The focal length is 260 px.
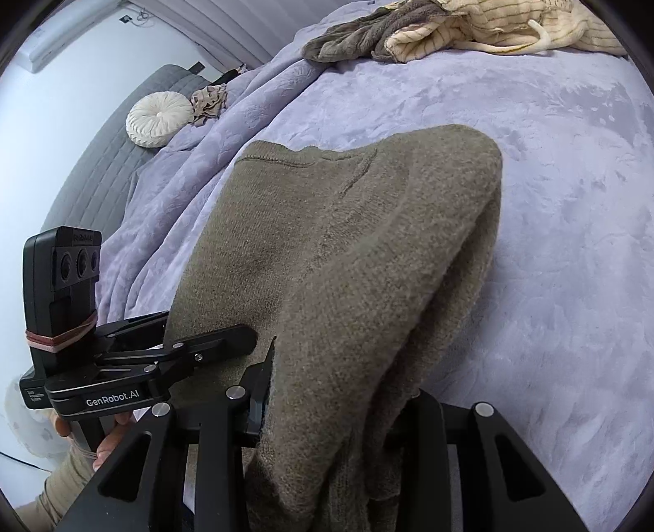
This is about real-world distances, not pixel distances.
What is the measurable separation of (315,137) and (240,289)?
0.272 metres

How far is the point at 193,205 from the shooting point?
0.494m

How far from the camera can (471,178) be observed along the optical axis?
2.70 inches

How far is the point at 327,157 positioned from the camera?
7.43 inches

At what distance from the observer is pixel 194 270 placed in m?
0.161

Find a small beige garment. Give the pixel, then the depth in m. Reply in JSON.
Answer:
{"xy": [210, 103], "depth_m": 0.893}

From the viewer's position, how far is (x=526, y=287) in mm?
132

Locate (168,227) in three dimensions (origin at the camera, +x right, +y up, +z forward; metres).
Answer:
(-0.370, 0.095, 0.507)

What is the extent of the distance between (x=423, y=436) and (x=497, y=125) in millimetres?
264

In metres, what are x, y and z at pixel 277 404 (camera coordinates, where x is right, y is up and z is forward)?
(-0.014, -0.040, 0.064)

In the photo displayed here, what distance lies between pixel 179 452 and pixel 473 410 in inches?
3.77

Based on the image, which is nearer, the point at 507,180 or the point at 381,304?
the point at 381,304

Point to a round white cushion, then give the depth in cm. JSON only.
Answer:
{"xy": [158, 119], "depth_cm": 90.2}

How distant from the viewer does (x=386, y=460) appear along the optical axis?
0.069 m

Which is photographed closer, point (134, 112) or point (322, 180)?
point (322, 180)

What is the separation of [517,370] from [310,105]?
1.593ft

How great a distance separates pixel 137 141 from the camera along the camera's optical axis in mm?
880

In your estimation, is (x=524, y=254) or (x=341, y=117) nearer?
(x=524, y=254)

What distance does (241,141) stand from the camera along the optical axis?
0.492m
